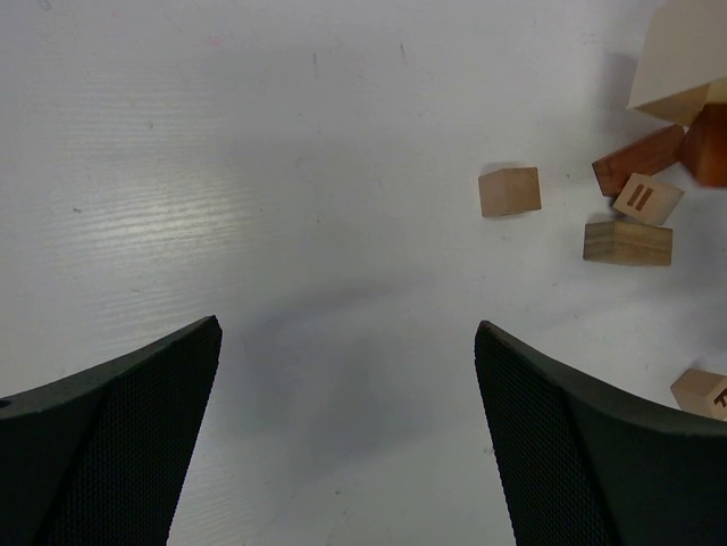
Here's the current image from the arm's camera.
Say which is nearer to the lens: the spot at (189, 444) or the spot at (434, 474). Answer: the spot at (189, 444)
Depth to the reddish-brown wooden bar at (638, 159), please. Answer: 35 centimeters
How distant is the spot at (339, 463) from the reddish-brown wooden bar at (638, 159)? Answer: 33 centimeters
So how far away from us is the spot at (496, 387) in this picture? Answer: 12 centimeters
What's the distance between the spot at (189, 444) and the spot at (354, 330)? Answer: 18 centimeters
Along the viewing direction, how far away is the spot at (354, 330)? Answer: 30 centimeters
Camera-to-spot at (339, 463) range? Answer: 30 centimeters
